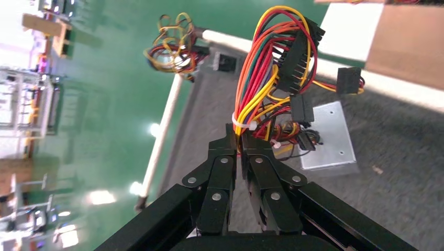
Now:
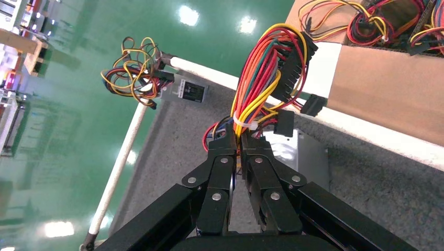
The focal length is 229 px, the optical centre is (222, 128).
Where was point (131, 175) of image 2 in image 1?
[171, 145]
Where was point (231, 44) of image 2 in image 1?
[254, 9]
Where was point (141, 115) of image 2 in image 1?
[178, 89]
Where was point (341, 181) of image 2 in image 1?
[378, 141]
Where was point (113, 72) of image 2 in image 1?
[155, 50]
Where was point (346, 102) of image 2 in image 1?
[386, 64]
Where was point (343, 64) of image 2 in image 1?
[384, 25]
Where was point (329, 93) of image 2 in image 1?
[368, 57]
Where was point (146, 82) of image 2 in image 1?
[185, 57]
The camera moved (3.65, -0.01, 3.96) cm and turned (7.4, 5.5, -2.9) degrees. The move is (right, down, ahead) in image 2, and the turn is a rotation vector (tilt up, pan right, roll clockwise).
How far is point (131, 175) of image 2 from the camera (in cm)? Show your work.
In image 1: (171, 145)
Lens distortion: small
With the camera's turn undone = (171, 145) rotated by (-7.4, -5.5, 2.9) degrees = (145, 173)
Parallax in x = 145 - 131 = 14 px
Pixels from centre = 145 - 222 = -77 px
Depth = (focal length × move right - pixels from centre × move ahead) / parallax = (229 × 3.65 - (-77) × 3.96) / 14 = (835.85 - (-304.92)) / 14 = 1140.77 / 14 = 81.5 cm
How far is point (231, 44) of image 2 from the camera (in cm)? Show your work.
In image 1: (254, 9)
Lens distortion: small
With the camera's turn undone = (254, 9) rotated by (-7.4, -5.5, 2.9) degrees = (236, 46)
Parallax in x = 236 - 231 = 5 px, too small to triangulate
Depth by eye ≈ 189.2 cm
